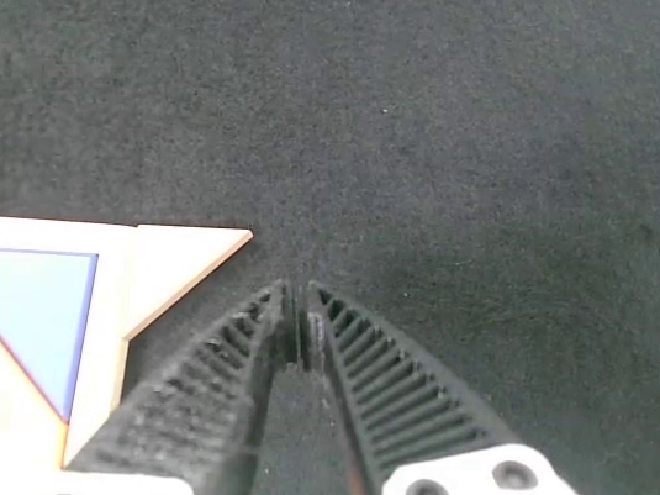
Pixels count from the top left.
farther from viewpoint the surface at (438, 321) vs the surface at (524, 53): the surface at (524, 53)
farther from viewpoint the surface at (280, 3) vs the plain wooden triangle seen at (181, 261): the surface at (280, 3)
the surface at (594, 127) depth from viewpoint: 8.0 inches
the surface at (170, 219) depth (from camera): 7.3 inches
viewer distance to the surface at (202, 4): 8.1 inches
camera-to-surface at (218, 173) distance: 7.5 inches
